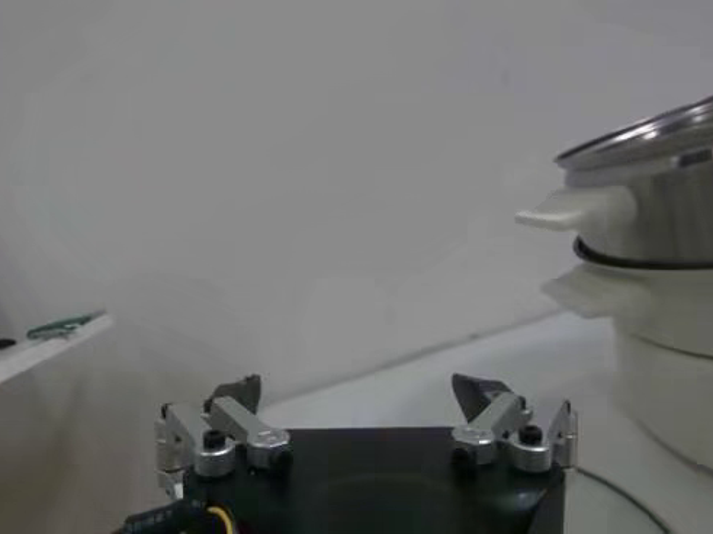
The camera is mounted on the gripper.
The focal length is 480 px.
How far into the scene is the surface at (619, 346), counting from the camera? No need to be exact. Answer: Close to 37 centimeters.
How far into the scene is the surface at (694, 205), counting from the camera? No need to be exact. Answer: Close to 25 centimeters.
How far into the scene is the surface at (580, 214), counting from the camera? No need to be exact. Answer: Close to 29 centimeters.
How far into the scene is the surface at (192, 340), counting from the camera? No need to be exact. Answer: Close to 70 centimeters.
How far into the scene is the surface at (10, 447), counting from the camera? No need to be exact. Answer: Close to 74 centimeters.
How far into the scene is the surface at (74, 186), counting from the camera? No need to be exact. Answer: Close to 67 centimeters.
